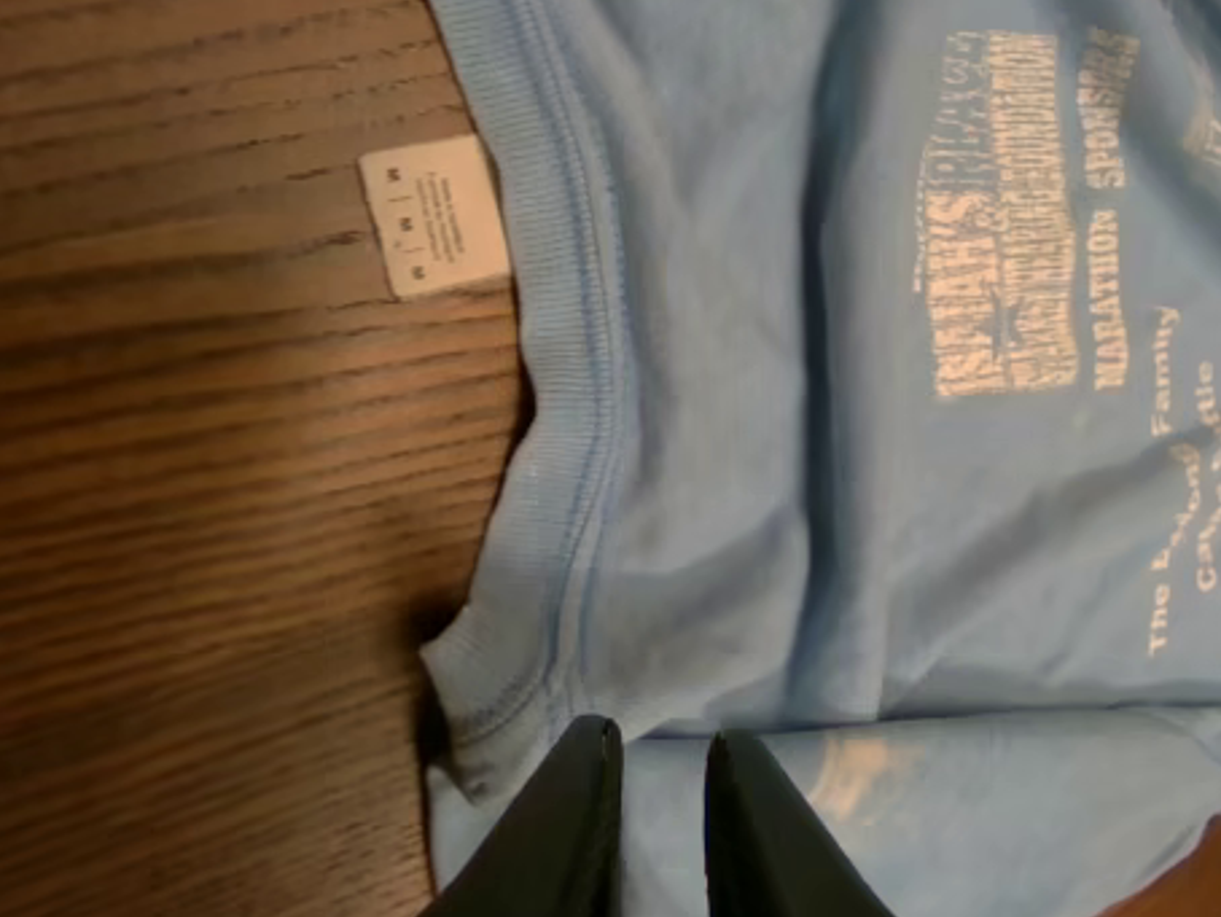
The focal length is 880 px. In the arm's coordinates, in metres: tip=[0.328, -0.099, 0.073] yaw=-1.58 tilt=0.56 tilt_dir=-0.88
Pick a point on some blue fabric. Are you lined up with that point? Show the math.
Blue fabric: pixel (1009, 501)
Going straight down, the gripper lands at: (481, 583)
Offset right in the image ≈ 0.140 m
Offset up in the image ≈ 0.007 m
Image right, in the arm's axes = (cos(yaw), sin(yaw)) = (cos(-1.58), sin(-1.58)) = (-0.009, -1.000)
Image up, in the arm's axes = (-sin(yaw), cos(yaw)) = (1.000, -0.009)
Move = offset right × image right + offset up × image up = 0.140 × (-0.009, -1.000) + 0.007 × (1.000, -0.009) = (0.006, -0.140) m
Target = tip + move = (0.328, -0.099) + (0.006, -0.140) = (0.334, -0.239) m
Length of the move = √(0.006² + (-0.140)²) = 0.140 m
Lined up (within 0.02 m)? 0.140 ≥ 0.02, so no
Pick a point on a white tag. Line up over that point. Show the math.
White tag: pixel (431, 184)
Going straight down, the gripper lands at: (481, 583)
Offset right in the image ≈ -0.008 m
Offset up in the image ≈ 0.075 m
Image right, in the arm's axes = (cos(yaw), sin(yaw)) = (cos(-1.58), sin(-1.58)) = (-0.009, -1.000)
Image up, in the arm's axes = (-sin(yaw), cos(yaw)) = (1.000, -0.009)
Move = offset right × image right + offset up × image up = -0.008 × (-0.009, -1.000) + 0.075 × (1.000, -0.009) = (0.075, 0.007) m
Target = tip + move = (0.328, -0.099) + (0.075, 0.007) = (0.403, -0.092) m
Length of the move = √(0.075² + 0.007²) = 0.075 m
Lined up before moving (within 0.02 m)? 0.075 ≥ 0.02, so no
